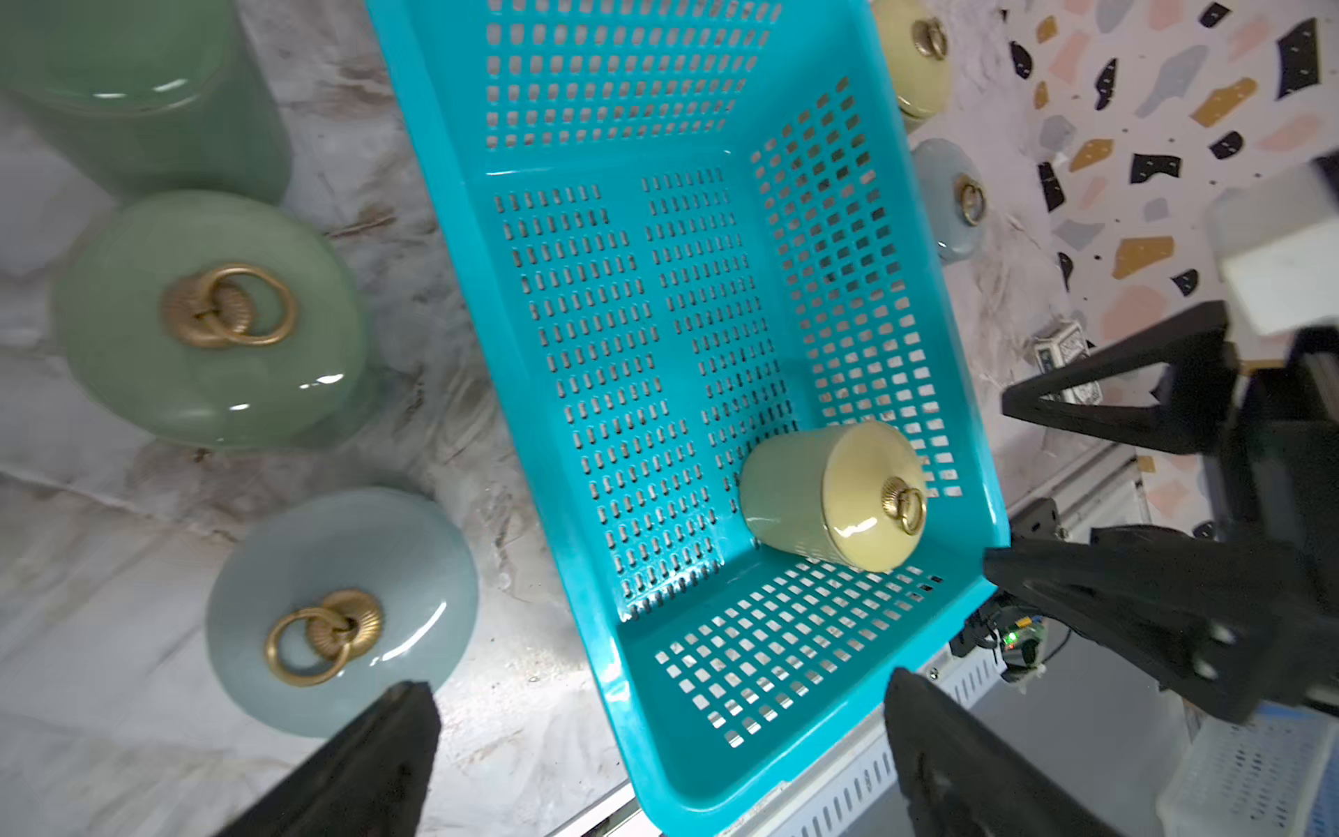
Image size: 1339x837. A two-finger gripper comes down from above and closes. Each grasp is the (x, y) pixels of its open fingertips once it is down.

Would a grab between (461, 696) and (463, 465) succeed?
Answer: No

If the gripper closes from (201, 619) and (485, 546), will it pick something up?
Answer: Yes

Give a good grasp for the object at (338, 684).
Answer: [[238, 532], [473, 649]]

